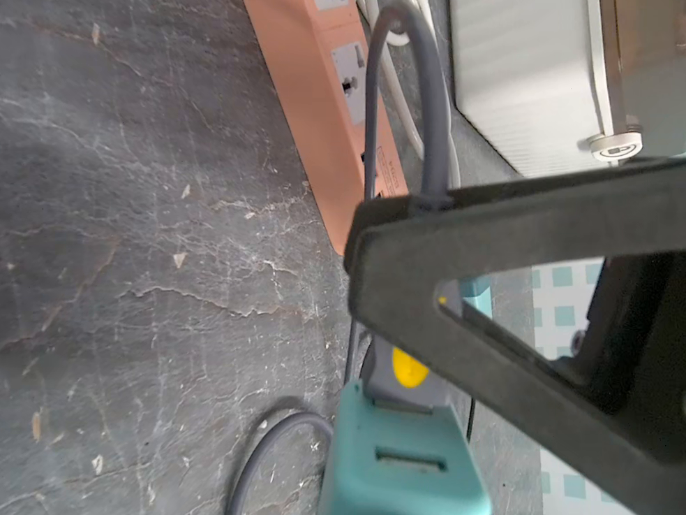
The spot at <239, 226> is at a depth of 20 cm.
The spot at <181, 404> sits 17 cm from the camera.
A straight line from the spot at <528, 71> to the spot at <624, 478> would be 41 cm long.
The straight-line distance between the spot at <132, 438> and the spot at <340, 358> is 12 cm.
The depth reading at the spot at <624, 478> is 8 cm.
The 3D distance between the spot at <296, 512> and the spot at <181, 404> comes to 8 cm.
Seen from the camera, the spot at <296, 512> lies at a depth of 21 cm.
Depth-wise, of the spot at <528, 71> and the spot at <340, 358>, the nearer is the spot at <340, 358>.
